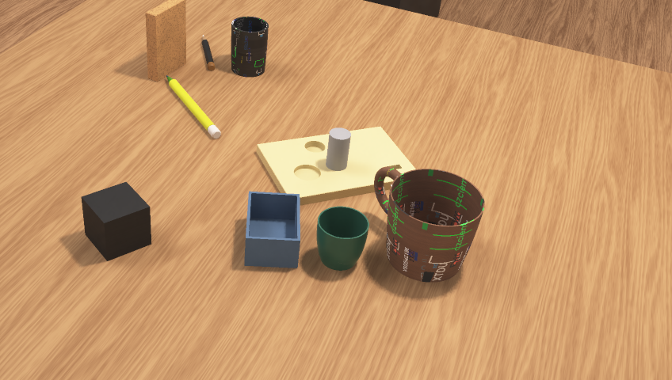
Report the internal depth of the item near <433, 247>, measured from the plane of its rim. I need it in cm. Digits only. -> 7
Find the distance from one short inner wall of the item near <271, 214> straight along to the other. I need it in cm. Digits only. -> 6
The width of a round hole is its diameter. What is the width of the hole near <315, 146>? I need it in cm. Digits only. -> 2
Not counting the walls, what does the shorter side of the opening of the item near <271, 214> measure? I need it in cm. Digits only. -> 4
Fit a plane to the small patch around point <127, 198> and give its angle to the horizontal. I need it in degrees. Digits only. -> 0
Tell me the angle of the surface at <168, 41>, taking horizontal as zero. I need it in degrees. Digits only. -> 90
